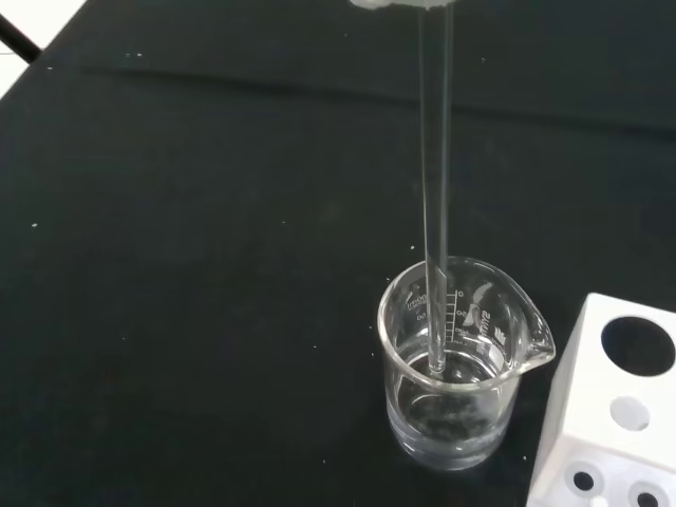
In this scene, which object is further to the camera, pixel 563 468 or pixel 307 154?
pixel 307 154

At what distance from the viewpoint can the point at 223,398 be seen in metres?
0.366

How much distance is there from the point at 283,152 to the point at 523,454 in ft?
0.888

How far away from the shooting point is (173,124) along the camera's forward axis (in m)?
0.511

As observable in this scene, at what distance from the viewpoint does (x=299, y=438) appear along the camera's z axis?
0.349 meters

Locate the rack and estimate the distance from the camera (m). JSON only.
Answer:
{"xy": [612, 423], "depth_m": 0.264}

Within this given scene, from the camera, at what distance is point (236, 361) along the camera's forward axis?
0.380 metres

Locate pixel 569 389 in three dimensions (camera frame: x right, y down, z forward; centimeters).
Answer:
(9.7, 5.7, 27.5)

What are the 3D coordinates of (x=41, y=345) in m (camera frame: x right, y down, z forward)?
(-0.181, 0.055, 0.394)

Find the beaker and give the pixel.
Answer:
(455, 363)

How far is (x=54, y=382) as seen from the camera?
1.241ft

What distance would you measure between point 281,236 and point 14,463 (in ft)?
0.667

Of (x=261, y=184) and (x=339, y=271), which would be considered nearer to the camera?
(x=339, y=271)

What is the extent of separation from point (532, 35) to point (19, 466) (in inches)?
19.54

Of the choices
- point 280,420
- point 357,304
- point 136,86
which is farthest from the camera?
point 136,86

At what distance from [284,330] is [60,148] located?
0.808 feet

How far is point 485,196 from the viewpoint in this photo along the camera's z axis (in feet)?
1.469

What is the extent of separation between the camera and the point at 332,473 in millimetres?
337

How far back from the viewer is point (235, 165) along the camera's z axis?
48.0cm
